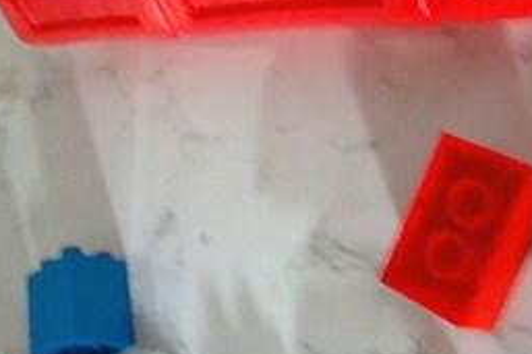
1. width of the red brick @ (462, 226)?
36 millimeters
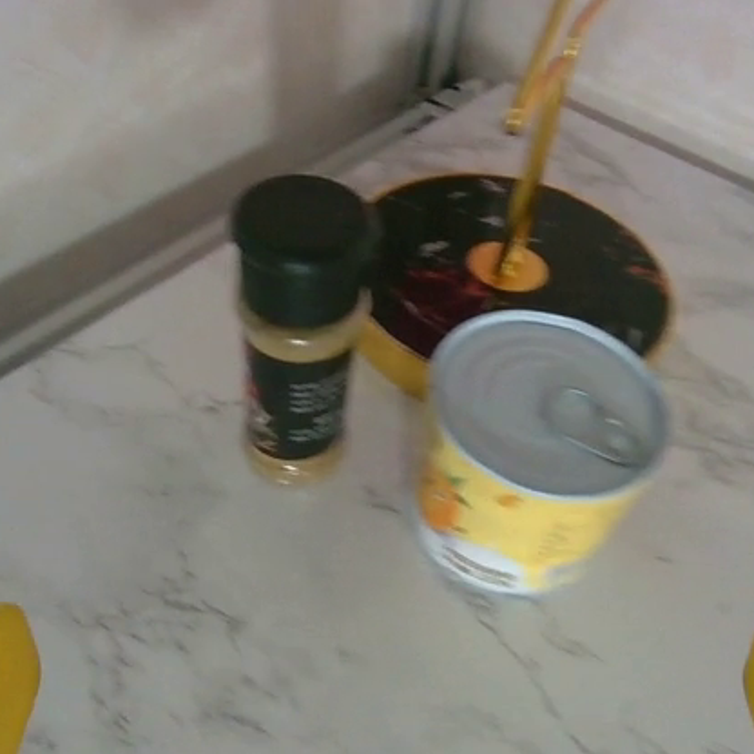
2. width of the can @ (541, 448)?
67 millimeters
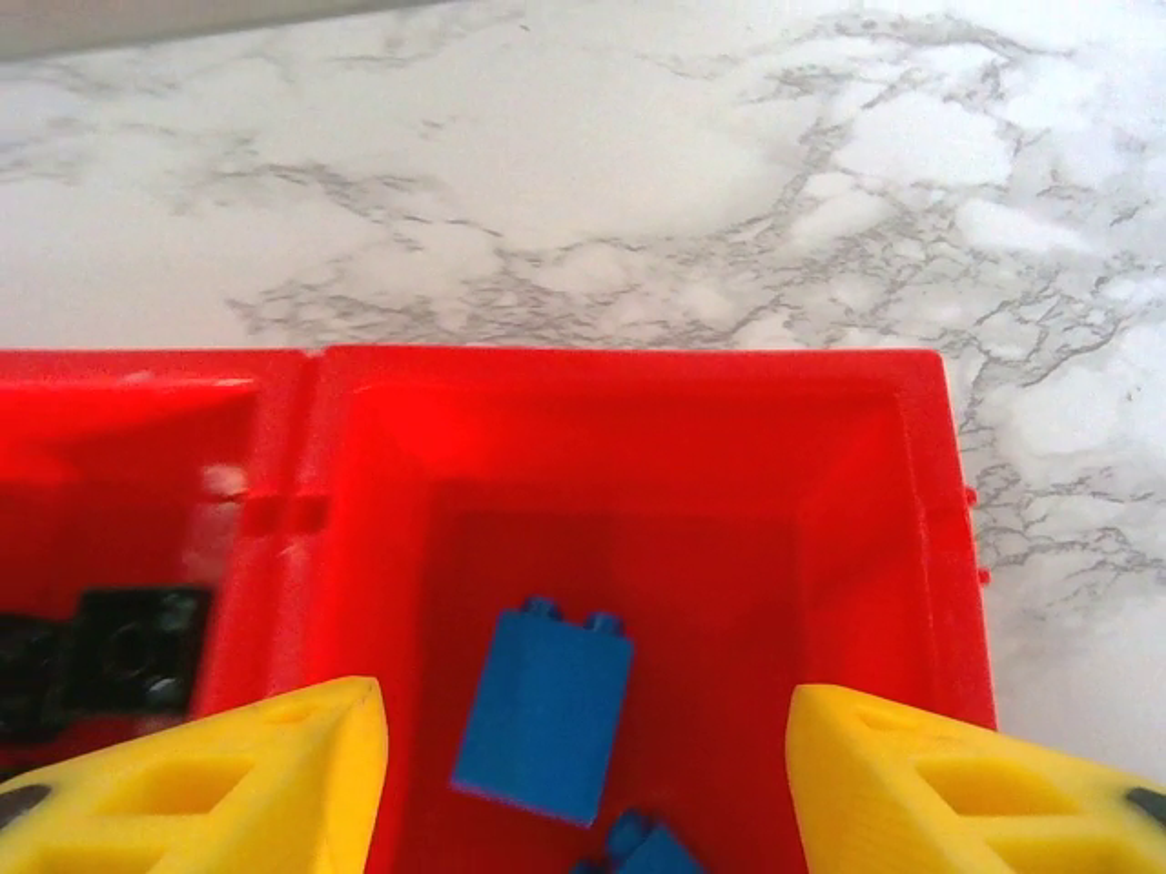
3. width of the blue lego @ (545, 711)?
31 millimeters
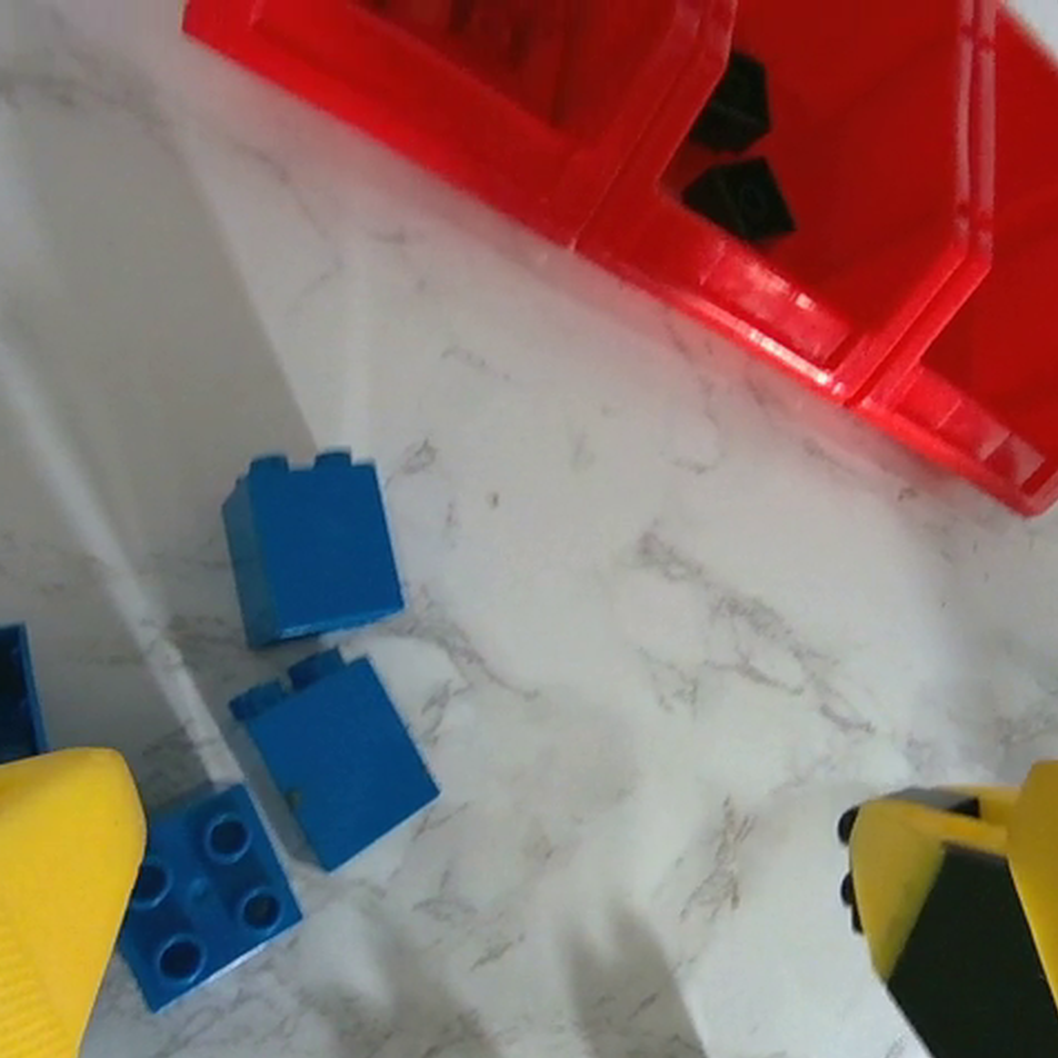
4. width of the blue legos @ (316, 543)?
40 millimeters
